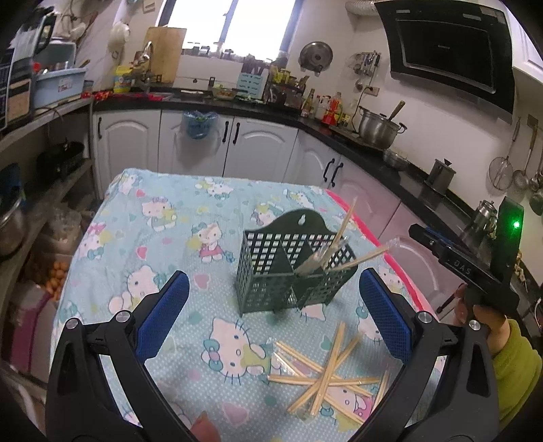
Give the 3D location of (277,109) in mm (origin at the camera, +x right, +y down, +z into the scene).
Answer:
(49, -827, 1469)

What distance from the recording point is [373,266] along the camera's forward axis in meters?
0.487

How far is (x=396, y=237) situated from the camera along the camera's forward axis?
63.6cm

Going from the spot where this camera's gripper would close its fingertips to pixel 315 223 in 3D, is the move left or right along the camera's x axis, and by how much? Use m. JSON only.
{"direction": "right", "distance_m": 0.070}

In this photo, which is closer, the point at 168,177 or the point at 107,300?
the point at 107,300

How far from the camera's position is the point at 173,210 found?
471 millimetres

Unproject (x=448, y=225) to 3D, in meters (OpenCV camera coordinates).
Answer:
(0.506, 0.027, 0.438)

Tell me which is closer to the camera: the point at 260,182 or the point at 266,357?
the point at 266,357

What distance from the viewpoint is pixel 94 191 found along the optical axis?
3.094 ft

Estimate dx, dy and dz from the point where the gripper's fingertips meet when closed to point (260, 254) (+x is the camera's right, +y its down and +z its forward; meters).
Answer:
(-0.016, 0.025, 0.201)

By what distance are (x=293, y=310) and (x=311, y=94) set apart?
1.702 meters

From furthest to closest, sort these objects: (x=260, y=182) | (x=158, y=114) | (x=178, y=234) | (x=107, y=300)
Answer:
(x=158, y=114)
(x=260, y=182)
(x=178, y=234)
(x=107, y=300)

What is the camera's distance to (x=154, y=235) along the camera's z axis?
389 mm

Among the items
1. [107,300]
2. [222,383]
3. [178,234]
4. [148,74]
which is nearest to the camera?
[222,383]

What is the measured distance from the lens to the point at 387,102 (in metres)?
1.174

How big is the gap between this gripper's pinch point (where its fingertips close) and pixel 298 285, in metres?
0.193

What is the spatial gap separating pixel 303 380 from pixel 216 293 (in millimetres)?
200

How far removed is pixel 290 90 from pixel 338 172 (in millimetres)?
979

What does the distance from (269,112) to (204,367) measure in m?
1.303

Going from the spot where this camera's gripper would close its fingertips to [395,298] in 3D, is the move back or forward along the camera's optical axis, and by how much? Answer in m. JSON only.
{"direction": "back", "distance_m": 0.049}

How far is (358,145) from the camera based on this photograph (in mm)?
891

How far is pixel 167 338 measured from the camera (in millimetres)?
236

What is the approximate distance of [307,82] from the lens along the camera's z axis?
1510 millimetres

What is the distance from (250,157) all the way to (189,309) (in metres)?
1.086

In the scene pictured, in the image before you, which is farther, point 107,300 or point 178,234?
point 178,234

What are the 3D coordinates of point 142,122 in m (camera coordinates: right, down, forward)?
(-0.692, -0.504, 0.891)

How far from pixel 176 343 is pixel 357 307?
33.9 cm
